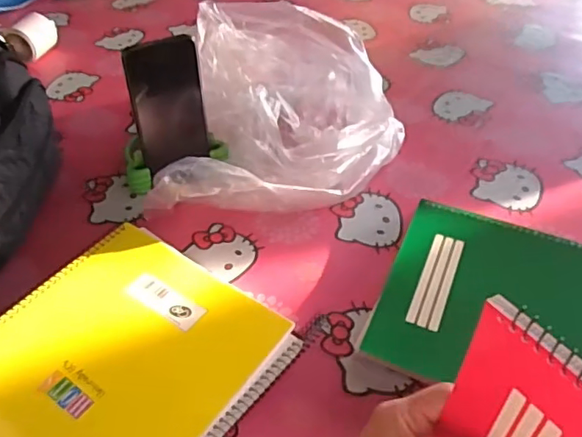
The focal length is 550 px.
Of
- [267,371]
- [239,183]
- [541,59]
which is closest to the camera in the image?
[267,371]

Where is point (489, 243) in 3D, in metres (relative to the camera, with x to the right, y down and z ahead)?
(0.185, 0.023, 0.541)

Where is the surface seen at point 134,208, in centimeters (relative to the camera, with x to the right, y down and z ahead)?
(-17.2, -1.1, 59.4)

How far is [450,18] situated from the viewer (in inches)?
37.17

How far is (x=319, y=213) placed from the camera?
1.959 ft

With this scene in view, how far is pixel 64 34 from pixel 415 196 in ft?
2.153

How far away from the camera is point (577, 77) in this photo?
799mm

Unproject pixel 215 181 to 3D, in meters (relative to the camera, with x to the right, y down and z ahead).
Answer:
(-0.073, -0.036, 0.527)

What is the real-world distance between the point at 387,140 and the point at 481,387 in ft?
1.227

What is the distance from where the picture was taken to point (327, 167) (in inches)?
22.42

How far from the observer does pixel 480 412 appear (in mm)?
309

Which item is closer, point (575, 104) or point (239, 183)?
point (239, 183)

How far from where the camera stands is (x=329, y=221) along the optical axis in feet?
1.930

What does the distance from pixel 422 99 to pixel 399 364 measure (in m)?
0.415

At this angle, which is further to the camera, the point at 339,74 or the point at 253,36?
the point at 253,36

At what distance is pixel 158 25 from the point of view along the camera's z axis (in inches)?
36.90

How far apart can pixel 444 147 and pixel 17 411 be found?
54.1 centimetres

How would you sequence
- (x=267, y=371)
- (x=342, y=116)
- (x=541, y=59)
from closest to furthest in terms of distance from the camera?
(x=267, y=371) → (x=342, y=116) → (x=541, y=59)

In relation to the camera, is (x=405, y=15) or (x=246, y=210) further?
(x=405, y=15)

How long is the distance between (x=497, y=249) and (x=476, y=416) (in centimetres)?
25.3

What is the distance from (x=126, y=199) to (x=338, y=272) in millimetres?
250

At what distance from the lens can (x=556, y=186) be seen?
0.636 meters

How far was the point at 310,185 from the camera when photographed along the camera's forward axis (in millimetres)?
570
